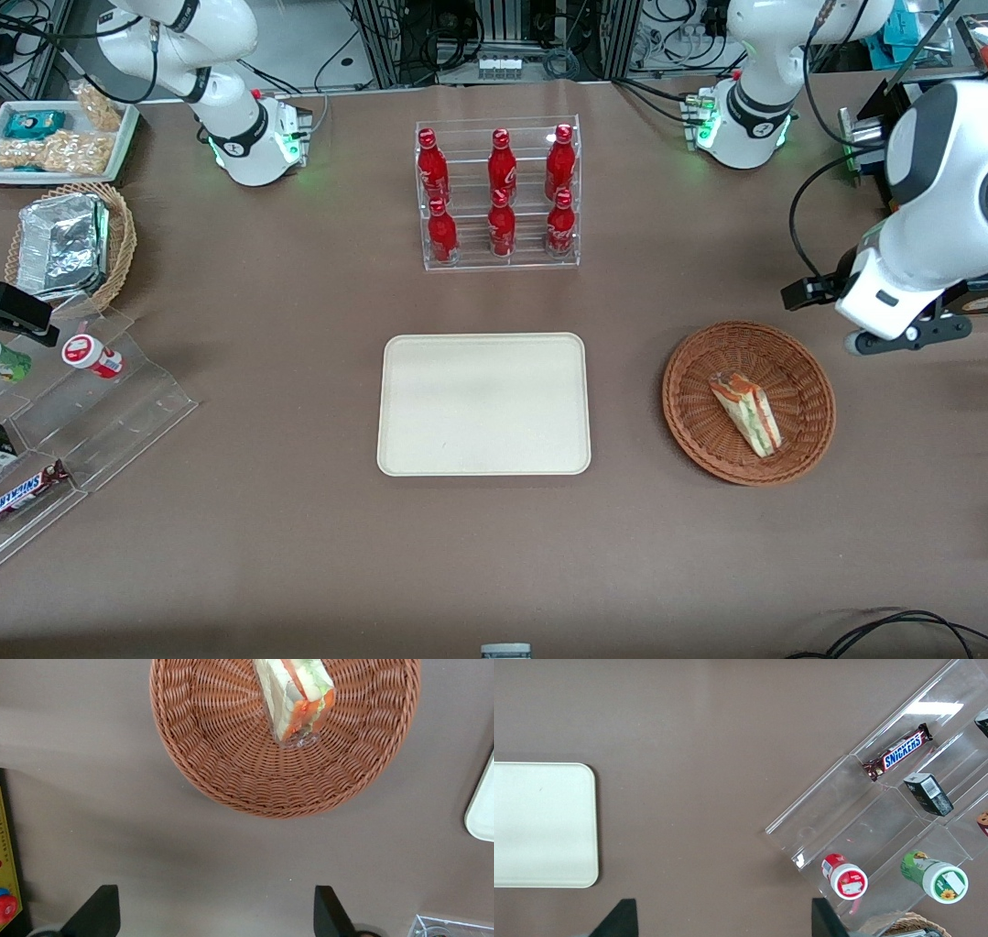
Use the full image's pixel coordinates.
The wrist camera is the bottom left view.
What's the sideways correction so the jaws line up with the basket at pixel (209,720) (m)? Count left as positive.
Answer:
0.031
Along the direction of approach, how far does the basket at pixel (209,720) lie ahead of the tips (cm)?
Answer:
27.6
